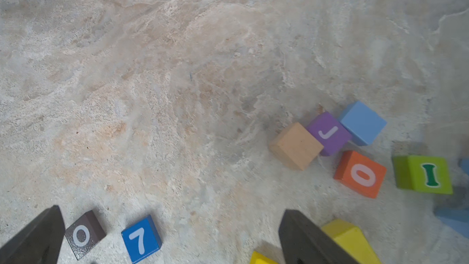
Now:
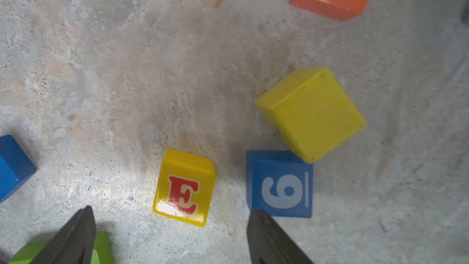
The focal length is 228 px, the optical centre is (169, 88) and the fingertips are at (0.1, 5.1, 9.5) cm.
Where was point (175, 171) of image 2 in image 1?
out of view
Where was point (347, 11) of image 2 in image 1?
[367, 194]
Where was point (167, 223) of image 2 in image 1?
out of view
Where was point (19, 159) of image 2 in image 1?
[156, 233]
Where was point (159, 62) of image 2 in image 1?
[253, 192]
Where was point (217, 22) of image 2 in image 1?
[290, 178]
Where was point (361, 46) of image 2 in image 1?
[376, 214]
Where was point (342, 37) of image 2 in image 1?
[365, 205]
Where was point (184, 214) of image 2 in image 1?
out of view
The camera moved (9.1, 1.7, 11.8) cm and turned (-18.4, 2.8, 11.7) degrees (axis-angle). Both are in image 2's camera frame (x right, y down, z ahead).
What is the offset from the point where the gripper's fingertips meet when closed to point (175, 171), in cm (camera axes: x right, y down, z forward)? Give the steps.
In image 1: out of view, so can't triangulate
Depth ≈ 12.1 cm
Right of the camera ≈ 0.3 cm
Down from the camera ≈ 4.1 cm
Offset = (right, down, depth) - fingertips = (0.3, 4.1, 12.1) - (0.1, 5.1, 9.5) = (0.2, -1.0, 2.6) cm
Is that point where the fingertips would close? no
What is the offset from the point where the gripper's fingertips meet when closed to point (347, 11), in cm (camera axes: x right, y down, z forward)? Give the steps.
In image 1: (367, 194)
Lens distortion: small, but non-square pixels can throw off triangulation
Depth ≈ 11.0 cm
Right of the camera ≈ 8.6 cm
Down from the camera ≈ -3.5 cm
Offset = (right, down, depth) - fingertips = (8.6, -3.5, 11.0) - (0.1, 5.1, 9.5) = (8.5, -8.6, 1.5) cm
Is that point where the fingertips would close? no
